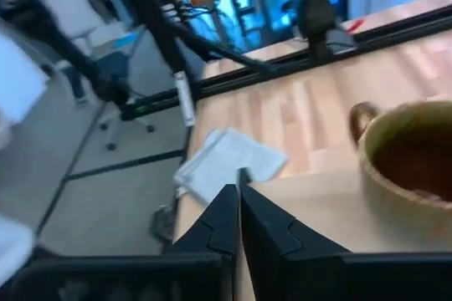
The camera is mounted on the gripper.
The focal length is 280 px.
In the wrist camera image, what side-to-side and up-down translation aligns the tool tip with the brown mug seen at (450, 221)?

Move 13.8 cm to the right and 4.7 cm down to align with the brown mug seen at (450, 221).

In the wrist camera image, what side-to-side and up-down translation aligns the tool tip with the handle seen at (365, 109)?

Move 13.1 cm to the right and 0.1 cm up to align with the handle seen at (365, 109).

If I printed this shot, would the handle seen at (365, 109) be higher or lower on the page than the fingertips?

The handle seen at (365, 109) is higher in the shot.

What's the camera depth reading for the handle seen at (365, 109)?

The camera is 26.3 cm from the handle seen at (365, 109).

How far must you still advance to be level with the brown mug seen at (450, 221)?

Around 5.0 cm to go.

